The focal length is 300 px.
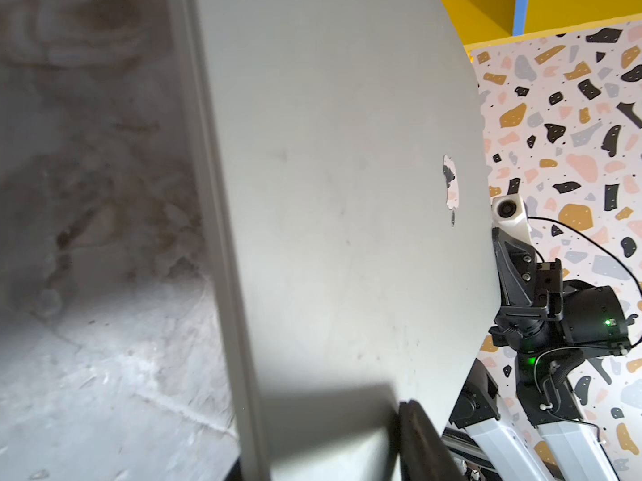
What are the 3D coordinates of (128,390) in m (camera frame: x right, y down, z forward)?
(-0.075, 0.056, 0.125)

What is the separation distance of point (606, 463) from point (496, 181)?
20.24 inches

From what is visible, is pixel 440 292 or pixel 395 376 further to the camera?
pixel 440 292

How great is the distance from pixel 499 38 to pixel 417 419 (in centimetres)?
47.3

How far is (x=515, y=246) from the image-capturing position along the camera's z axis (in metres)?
0.30

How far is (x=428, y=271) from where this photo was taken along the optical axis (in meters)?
0.12

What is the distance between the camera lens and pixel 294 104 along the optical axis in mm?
59

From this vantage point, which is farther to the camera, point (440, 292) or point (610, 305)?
point (610, 305)

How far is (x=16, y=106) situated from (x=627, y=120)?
86.6 cm

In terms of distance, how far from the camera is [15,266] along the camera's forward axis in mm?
98

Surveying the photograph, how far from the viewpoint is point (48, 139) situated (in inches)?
4.00

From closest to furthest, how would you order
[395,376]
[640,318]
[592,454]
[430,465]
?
[430,465], [395,376], [592,454], [640,318]

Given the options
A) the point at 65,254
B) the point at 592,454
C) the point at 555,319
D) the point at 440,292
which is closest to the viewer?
the point at 65,254

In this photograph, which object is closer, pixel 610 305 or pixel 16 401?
pixel 16 401

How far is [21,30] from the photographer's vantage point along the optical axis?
3.76 inches

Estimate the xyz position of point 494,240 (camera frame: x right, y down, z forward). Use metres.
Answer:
(0.171, 0.000, 0.282)

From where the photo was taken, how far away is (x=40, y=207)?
101mm

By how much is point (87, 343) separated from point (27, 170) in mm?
55

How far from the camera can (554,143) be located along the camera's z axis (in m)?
0.62

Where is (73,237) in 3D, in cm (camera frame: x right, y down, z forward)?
(-8.2, -0.1, 10.8)

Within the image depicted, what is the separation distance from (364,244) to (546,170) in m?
0.75

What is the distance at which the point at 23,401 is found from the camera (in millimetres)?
101

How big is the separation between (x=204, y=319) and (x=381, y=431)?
10.5cm
